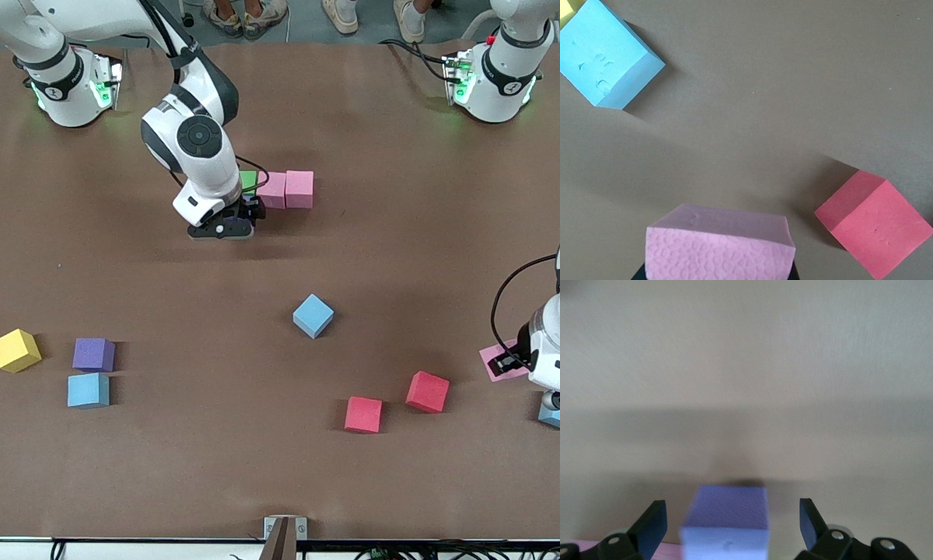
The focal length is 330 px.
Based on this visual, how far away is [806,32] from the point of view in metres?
0.308

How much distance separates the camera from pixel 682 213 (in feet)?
0.470

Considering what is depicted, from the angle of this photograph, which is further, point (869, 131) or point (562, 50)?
point (869, 131)

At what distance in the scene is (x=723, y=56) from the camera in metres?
0.309

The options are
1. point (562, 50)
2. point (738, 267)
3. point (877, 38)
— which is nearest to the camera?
point (738, 267)

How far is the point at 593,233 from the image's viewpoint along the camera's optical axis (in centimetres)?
31.8

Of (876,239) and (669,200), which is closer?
(876,239)

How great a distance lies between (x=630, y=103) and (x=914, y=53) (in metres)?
0.272

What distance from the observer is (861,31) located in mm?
308

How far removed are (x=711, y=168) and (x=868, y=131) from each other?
0.155 metres

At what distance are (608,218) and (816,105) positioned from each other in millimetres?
233

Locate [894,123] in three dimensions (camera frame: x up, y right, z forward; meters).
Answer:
(0.015, 0.140, 0.312)

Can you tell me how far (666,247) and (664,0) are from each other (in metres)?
0.258

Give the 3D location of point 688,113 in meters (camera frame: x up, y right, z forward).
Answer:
(0.025, -0.056, 0.312)

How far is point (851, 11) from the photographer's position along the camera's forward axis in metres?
0.307

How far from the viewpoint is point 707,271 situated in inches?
4.59

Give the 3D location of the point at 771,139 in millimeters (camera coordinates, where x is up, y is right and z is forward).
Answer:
(0, 24, 314)

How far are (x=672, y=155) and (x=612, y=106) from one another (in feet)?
0.234

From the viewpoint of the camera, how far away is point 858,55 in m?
0.309

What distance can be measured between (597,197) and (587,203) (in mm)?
12

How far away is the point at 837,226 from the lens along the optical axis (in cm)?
25.7

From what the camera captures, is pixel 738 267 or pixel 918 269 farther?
pixel 918 269

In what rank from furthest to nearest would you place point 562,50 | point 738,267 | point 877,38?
point 877,38 > point 562,50 > point 738,267
